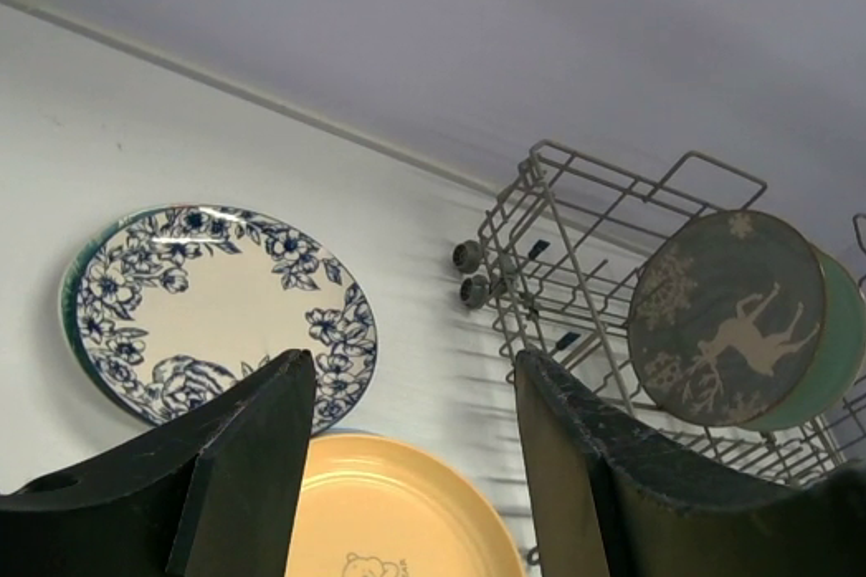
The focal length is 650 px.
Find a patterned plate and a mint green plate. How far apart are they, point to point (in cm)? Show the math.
Patterned plate: at (185, 296), depth ≈ 46.7 cm
Mint green plate: at (838, 359), depth ≈ 58.9 cm
Gap across the image ≈ 55.4 cm
Depth gap = 58.9 - 46.7 = 12.2 cm
Straight-line distance = √(gap across the image² + depth gap²) = √(55.4² + 12.2²) = 56.7 cm
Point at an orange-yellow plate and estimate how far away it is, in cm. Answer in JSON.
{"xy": [405, 574], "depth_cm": 40.6}
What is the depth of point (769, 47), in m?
0.726
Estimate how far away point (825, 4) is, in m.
0.692
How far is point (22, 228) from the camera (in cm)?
45.4
